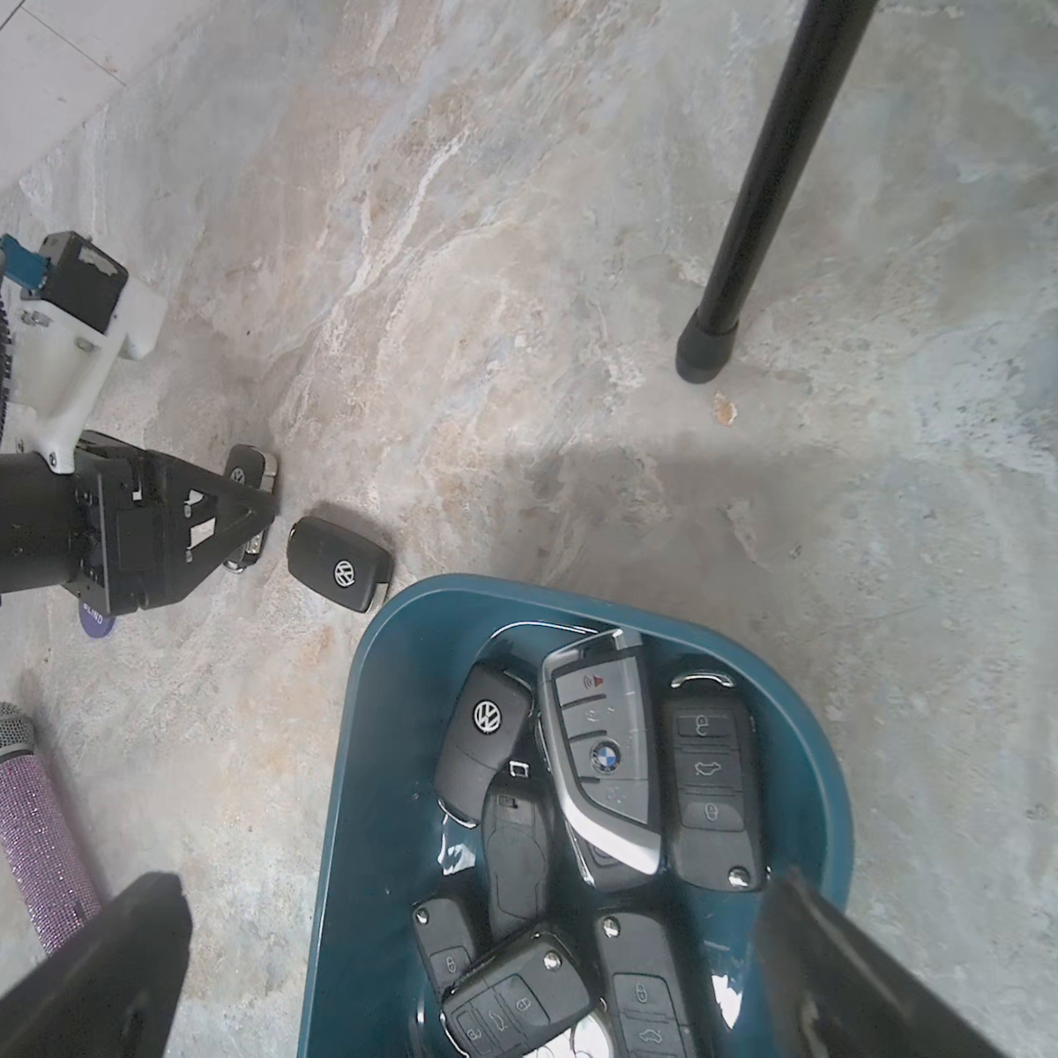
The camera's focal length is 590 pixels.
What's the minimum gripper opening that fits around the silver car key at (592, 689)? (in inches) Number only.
1.4
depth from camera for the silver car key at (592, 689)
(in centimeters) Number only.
22.0
